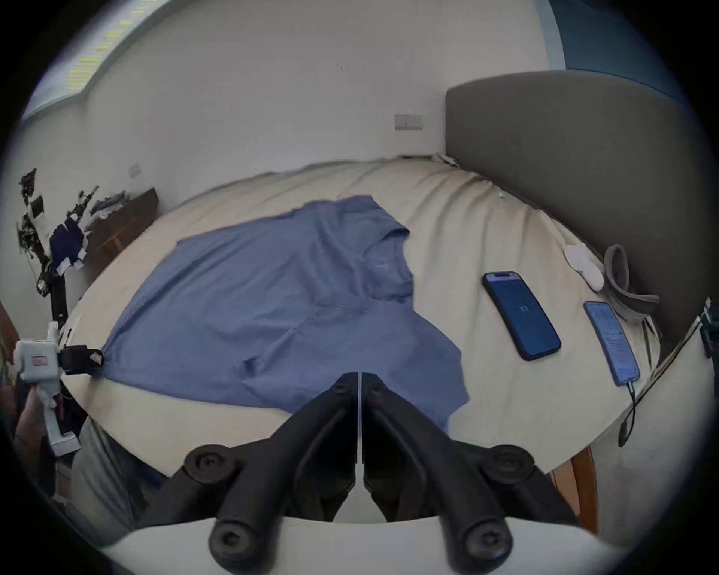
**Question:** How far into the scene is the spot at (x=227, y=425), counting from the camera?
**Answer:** That's 0.161 m.

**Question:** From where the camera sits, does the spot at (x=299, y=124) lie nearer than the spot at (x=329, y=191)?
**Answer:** no

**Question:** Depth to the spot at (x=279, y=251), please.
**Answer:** 0.400 m from the camera.

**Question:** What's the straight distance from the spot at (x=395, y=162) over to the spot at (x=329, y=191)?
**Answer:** The distance is about 0.618 m.

